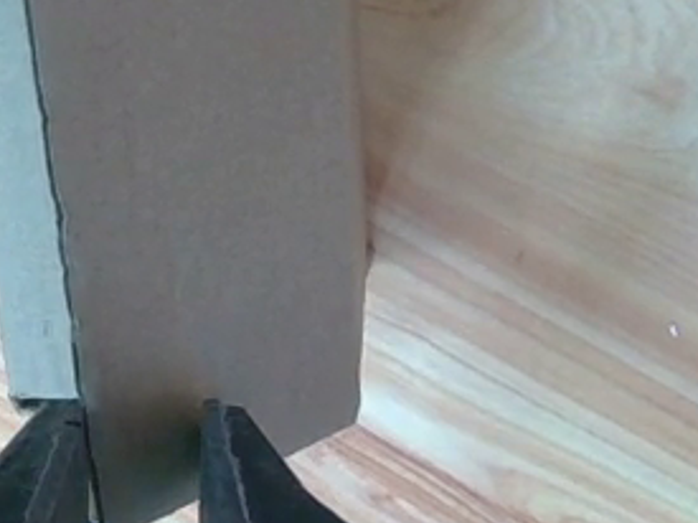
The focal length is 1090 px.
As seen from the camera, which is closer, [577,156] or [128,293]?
[128,293]

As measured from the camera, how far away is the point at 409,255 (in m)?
0.26

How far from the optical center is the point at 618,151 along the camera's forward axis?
24.7 cm

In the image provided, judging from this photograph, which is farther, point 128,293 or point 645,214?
point 645,214

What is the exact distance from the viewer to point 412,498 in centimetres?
28.0

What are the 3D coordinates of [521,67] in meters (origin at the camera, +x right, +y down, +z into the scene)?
(0.035, -0.041, 0.244)

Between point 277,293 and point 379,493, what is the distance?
128mm

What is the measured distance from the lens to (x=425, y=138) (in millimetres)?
252

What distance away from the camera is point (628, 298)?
25.7cm

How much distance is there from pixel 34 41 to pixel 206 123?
30mm

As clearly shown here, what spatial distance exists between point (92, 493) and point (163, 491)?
0.01 m

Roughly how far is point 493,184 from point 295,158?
0.305 feet

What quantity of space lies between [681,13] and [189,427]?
5.62 inches

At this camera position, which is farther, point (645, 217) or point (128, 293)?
point (645, 217)

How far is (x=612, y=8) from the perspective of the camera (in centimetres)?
23.9

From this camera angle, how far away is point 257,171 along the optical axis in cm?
16.1

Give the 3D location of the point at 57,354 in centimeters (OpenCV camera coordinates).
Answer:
(-3.7, 1.2, 13.6)

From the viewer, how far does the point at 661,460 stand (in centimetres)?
26.8

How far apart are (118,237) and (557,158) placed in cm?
13.3

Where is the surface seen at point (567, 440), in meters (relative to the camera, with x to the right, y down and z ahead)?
(0.050, 0.042, 0.269)

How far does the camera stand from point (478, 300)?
10.31 inches
